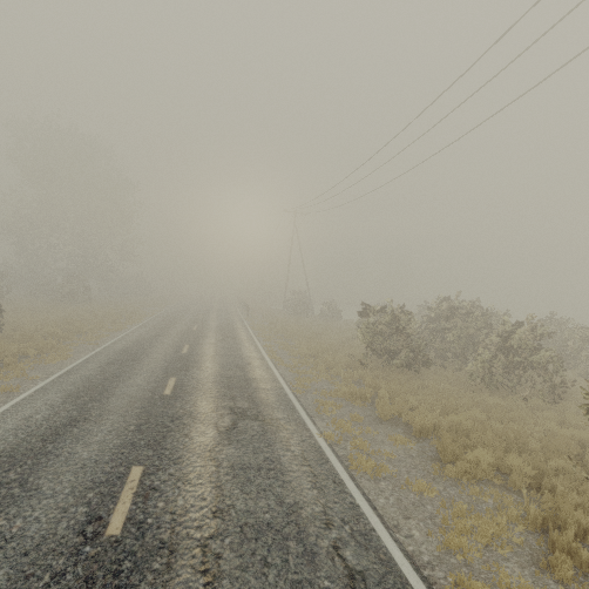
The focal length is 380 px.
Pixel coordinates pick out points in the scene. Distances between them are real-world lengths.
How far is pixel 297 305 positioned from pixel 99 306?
713 inches

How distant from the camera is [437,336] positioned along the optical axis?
57.9 ft

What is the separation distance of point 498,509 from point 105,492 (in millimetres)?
6447

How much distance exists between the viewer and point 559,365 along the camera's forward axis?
486 inches

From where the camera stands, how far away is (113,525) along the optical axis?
192 inches

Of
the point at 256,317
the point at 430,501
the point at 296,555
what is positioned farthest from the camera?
the point at 256,317

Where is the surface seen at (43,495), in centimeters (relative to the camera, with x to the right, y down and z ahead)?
(-366, 295, 543)

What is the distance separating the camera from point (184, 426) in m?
8.28

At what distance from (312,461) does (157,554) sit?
346 centimetres

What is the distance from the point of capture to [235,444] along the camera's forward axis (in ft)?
25.1

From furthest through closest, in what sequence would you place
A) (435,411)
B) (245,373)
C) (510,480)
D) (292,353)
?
(292,353) → (245,373) → (435,411) → (510,480)

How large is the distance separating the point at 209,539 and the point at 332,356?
44.6 feet

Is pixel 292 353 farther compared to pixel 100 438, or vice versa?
pixel 292 353

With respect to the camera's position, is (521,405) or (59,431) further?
(521,405)

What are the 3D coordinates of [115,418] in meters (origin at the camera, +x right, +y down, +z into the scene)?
(-4.06, 2.84, 8.48)

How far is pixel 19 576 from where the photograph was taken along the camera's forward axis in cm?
398

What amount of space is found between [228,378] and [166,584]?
342 inches

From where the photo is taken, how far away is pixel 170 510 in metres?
5.28

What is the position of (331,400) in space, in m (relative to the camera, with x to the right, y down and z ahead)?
(1.17, 3.40, 11.87)

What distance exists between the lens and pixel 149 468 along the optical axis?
251 inches

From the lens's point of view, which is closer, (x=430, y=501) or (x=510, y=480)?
(x=430, y=501)
